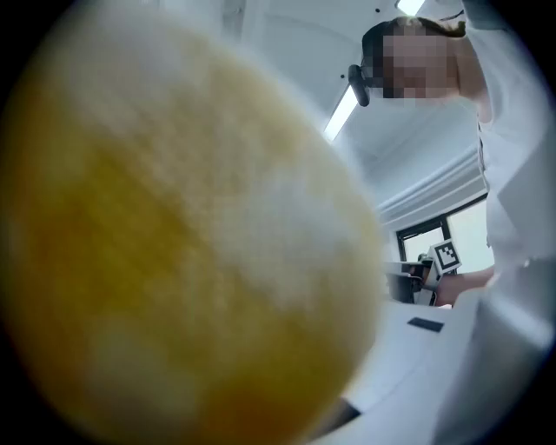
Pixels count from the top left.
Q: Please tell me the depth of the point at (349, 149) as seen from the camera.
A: roughly 2.38m
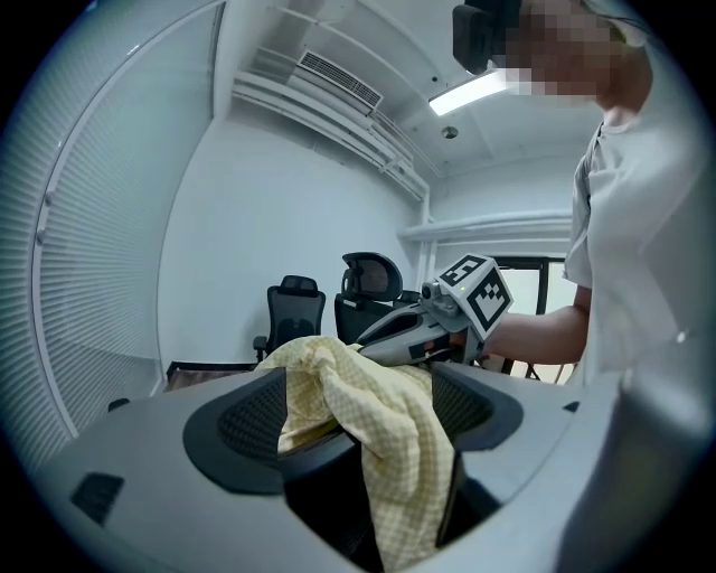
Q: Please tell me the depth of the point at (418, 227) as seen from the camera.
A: roughly 2.49m
